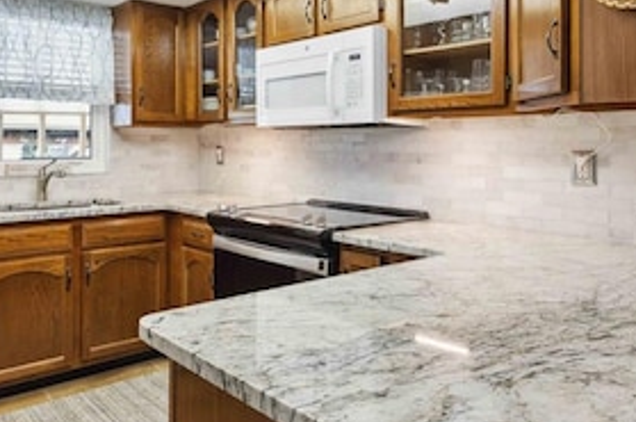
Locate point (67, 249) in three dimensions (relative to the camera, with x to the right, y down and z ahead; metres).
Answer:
(-1.29, 0.19, 2.94)

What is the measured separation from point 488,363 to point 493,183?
180 cm

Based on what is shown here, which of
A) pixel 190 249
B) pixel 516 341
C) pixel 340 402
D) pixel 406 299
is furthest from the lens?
pixel 190 249

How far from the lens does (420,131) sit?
116 inches

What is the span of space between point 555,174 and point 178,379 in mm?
1846

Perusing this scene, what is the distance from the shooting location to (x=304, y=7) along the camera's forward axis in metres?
2.90

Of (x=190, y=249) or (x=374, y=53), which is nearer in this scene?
(x=374, y=53)

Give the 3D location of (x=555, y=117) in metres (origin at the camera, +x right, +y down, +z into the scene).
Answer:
(0.91, -0.39, 2.49)

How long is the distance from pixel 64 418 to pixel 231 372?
2.12 m

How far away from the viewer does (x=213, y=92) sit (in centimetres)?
355

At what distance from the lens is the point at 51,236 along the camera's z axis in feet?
9.42

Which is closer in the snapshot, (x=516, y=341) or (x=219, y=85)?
(x=516, y=341)

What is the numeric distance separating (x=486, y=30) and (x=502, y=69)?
0.19m

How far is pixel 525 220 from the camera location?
258 centimetres

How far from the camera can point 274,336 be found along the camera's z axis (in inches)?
42.5

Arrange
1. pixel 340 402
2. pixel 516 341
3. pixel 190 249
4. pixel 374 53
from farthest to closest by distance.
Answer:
pixel 190 249 → pixel 374 53 → pixel 516 341 → pixel 340 402

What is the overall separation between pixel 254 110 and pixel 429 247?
1460 mm

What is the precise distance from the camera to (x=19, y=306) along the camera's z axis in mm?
2797

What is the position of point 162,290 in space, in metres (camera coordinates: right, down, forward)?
(-0.90, 0.44, 3.38)

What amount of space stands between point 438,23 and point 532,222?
88cm

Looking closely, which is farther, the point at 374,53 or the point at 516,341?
the point at 374,53

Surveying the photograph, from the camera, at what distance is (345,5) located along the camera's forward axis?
2.74 metres

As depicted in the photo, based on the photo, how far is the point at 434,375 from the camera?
94cm
